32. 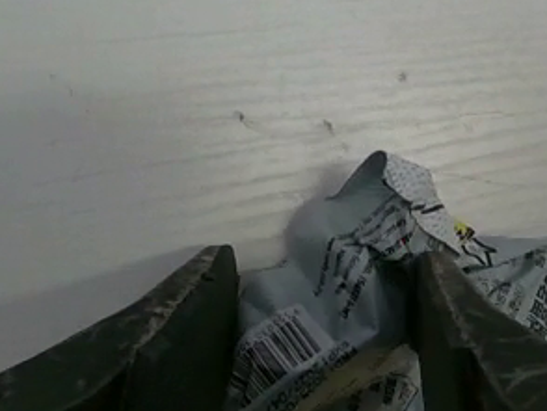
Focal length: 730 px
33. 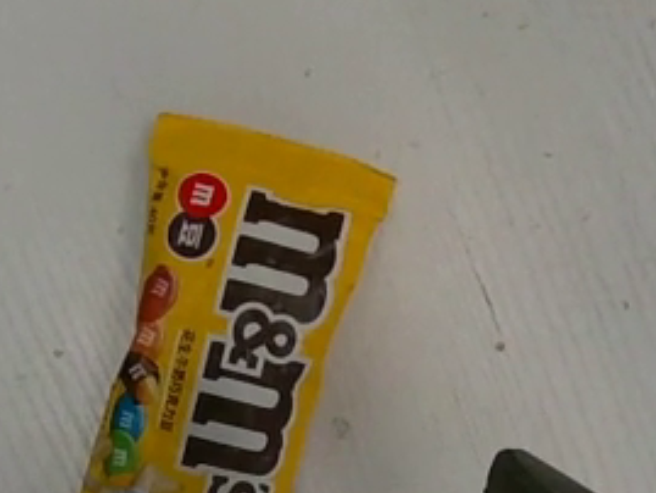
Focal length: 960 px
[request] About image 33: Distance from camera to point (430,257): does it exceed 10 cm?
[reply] yes
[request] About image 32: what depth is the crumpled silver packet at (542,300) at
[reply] Looks like 14.6 cm.
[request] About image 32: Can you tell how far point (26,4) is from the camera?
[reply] It's about 14.6 cm away.
